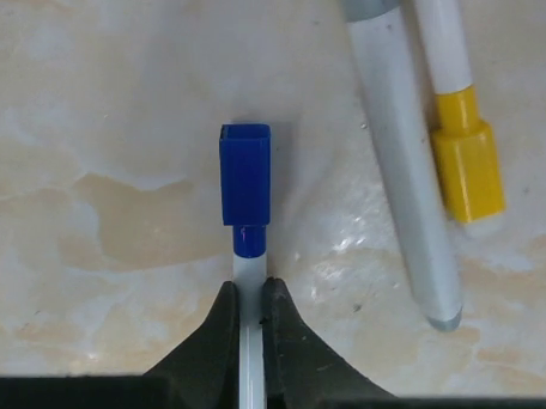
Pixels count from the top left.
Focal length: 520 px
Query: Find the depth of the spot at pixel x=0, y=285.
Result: 14.9 cm
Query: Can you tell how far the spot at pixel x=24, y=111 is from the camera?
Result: 13.0 cm
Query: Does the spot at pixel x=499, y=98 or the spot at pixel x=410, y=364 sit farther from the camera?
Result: The spot at pixel x=410, y=364
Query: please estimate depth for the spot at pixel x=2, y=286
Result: 14.9 cm
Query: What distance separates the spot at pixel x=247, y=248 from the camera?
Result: 13.4 cm
